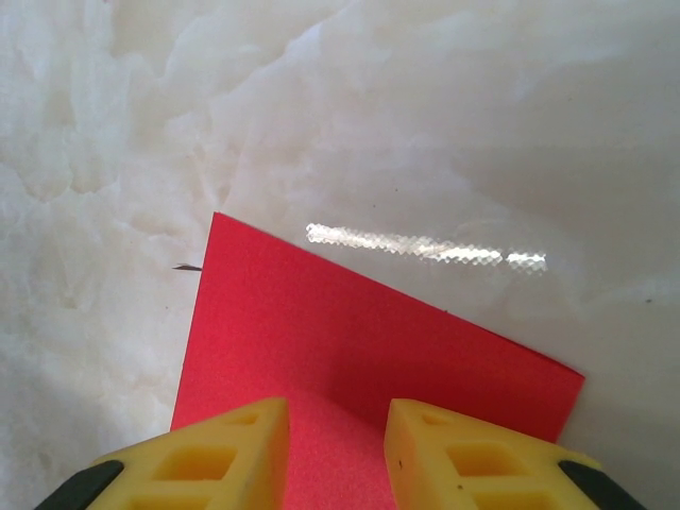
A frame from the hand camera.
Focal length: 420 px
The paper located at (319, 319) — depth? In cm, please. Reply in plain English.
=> Relative to the camera, the paper located at (319, 319) sits at a depth of 10.1 cm.
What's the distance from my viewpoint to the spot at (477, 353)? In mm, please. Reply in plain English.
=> The estimated depth of the spot at (477, 353) from the camera is 83 mm.
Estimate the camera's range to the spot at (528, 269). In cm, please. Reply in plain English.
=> From the lens, the spot at (528, 269) is about 7.8 cm away.
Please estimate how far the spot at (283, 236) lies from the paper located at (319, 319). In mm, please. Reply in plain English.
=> The distance separating the spot at (283, 236) and the paper located at (319, 319) is roughly 23 mm.
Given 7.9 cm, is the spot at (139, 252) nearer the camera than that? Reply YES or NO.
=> NO
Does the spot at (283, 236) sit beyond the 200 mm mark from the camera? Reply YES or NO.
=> NO
